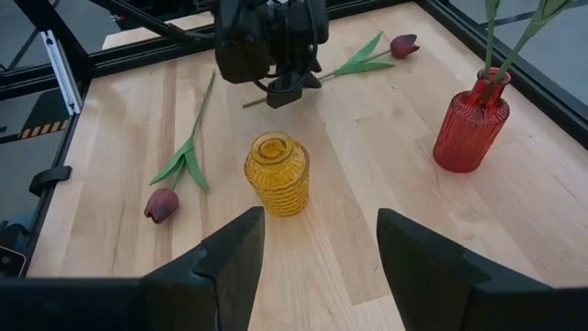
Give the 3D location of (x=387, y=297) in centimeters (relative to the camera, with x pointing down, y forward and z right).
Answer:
(13.3, 30.1, 9.3)

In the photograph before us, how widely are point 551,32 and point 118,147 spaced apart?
250.8 centimetres

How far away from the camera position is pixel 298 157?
0.314 metres

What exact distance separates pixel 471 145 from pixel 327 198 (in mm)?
178

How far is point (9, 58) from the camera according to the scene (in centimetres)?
259.8

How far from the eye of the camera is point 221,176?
422 millimetres

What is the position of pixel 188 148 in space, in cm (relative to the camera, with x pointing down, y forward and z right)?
(-2.8, 45.6, -16.5)

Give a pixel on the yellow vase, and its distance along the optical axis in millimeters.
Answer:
[277,173], 305 millimeters

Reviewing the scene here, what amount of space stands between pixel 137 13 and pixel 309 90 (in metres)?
0.362

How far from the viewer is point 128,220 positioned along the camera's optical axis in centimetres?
39.6

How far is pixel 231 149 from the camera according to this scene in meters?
0.451

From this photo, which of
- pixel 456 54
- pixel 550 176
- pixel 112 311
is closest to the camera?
pixel 112 311

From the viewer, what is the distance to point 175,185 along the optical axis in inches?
16.56

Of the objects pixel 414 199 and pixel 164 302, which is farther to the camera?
pixel 414 199

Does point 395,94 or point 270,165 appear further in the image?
point 395,94

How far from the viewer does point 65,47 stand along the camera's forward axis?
0.561 m

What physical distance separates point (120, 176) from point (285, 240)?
278 mm

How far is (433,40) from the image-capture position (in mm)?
555

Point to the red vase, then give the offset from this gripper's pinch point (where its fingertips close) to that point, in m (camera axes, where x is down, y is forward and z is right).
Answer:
(470, 130), offset (-0.059, 0.213, 0.180)
